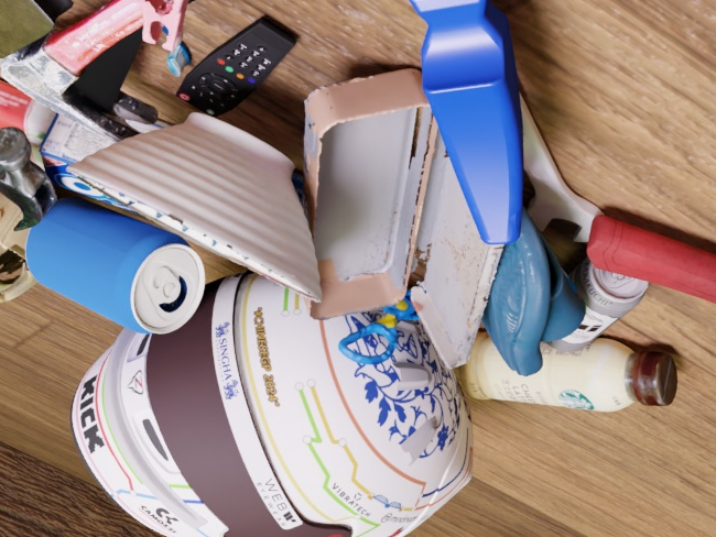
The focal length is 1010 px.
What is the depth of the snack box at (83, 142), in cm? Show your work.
Edge pixels: (43, 160), (302, 178)
Actual size: about 19.6 cm
Size in pixels = sqrt((302 - 43)^2 + (178 - 160)^2) = 260 px
Depth = focal length * actual size / size in pixels = 1010 * 19.6 / 260 = 76.1 cm
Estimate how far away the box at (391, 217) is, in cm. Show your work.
Edge pixels: (420, 73), (435, 348)
Actual size: about 17.3 cm
Size in pixels = sqrt((435 - 420)^2 + (348 - 73)^2) = 275 px
Depth = focal length * actual size / size in pixels = 1010 * 17.3 / 275 = 63.5 cm
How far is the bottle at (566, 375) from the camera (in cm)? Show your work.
Edge pixels: (456, 369), (677, 379)
Actual size: about 17.5 cm
Size in pixels = sqrt((677 - 456)^2 + (379 - 369)^2) = 221 px
Depth = focal length * actual size / size in pixels = 1010 * 17.5 / 221 = 80.0 cm
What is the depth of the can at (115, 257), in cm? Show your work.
Edge pixels: (31, 227), (196, 309)
Actual size: about 14.5 cm
Size in pixels = sqrt((196 - 31)^2 + (309 - 227)^2) = 184 px
Depth = focal length * actual size / size in pixels = 1010 * 14.5 / 184 = 79.6 cm
